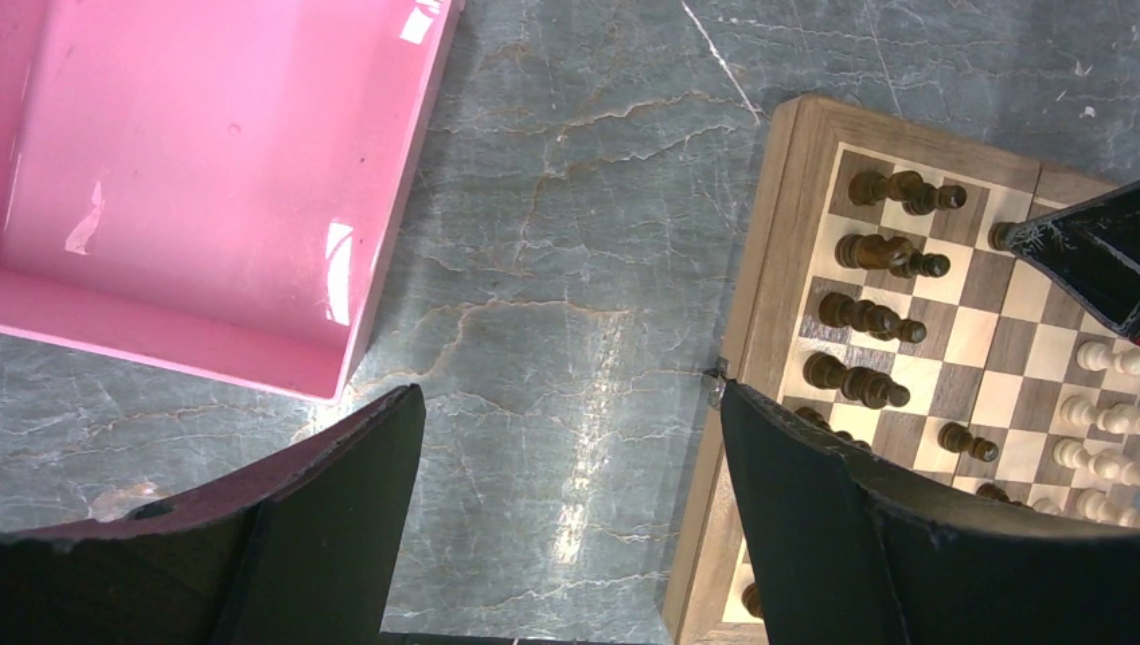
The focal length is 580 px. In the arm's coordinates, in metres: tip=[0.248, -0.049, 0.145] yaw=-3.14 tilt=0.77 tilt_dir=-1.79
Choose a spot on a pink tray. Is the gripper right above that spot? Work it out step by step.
Pink tray: pixel (215, 120)
Going straight down, the gripper lands at: (514, 327)
Offset right in the image ≈ -0.122 m
Offset up in the image ≈ 0.090 m
Image right, in the arm's axes = (cos(yaw), sin(yaw)) = (cos(-3.14), sin(-3.14)) = (-1.000, -0.002)
Image up, in the arm's axes = (-sin(yaw), cos(yaw)) = (0.002, -1.000)
Move = offset right * image right + offset up * image up = -0.122 * (-1.000, -0.002) + 0.090 * (0.002, -1.000) = (0.122, -0.090) m
Goal = tip + move = (0.248, -0.049) + (0.122, -0.090) = (0.370, -0.139) m
Length of the move = sqrt(0.122^2 + (-0.090)^2) = 0.152 m
Lined up (within 0.02 m)? 0.152 >= 0.02, so no
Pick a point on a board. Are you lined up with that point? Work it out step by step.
Board: pixel (991, 375)
Going straight down, the gripper lands at: (514, 327)
Offset right in the image ≈ 0.259 m
Offset up in the image ≈ -0.031 m
Image right, in the arm's axes = (cos(yaw), sin(yaw)) = (cos(-3.14), sin(-3.14)) = (-1.000, -0.002)
Image up, in the arm's axes = (-sin(yaw), cos(yaw)) = (0.002, -1.000)
Move = offset right * image right + offset up * image up = 0.259 * (-1.000, -0.002) + (-0.031) * (0.002, -1.000) = (-0.259, 0.030) m
Goal = tip + move = (0.248, -0.049) + (-0.259, 0.030) = (-0.011, -0.019) m
Length of the move = sqrt((-0.259)^2 + 0.030^2) = 0.261 m
Lined up (within 0.02 m)? 0.261 >= 0.02, so no
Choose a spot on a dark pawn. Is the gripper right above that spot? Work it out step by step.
Dark pawn: pixel (956, 440)
Going straight down, the gripper lands at: (514, 327)
Offset right in the image ≈ 0.231 m
Offset up in the image ≈ -0.063 m
Image right, in the arm's axes = (cos(yaw), sin(yaw)) = (cos(-3.14), sin(-3.14)) = (-1.000, -0.002)
Image up, in the arm's axes = (-sin(yaw), cos(yaw)) = (0.002, -1.000)
Move = offset right * image right + offset up * image up = 0.231 * (-1.000, -0.002) + (-0.063) * (0.002, -1.000) = (-0.231, 0.063) m
Goal = tip + move = (0.248, -0.049) + (-0.231, 0.063) = (0.017, 0.014) m
Length of the move = sqrt((-0.231)^2 + 0.063^2) = 0.239 m
Lined up (within 0.02 m)? 0.239 >= 0.02, so no
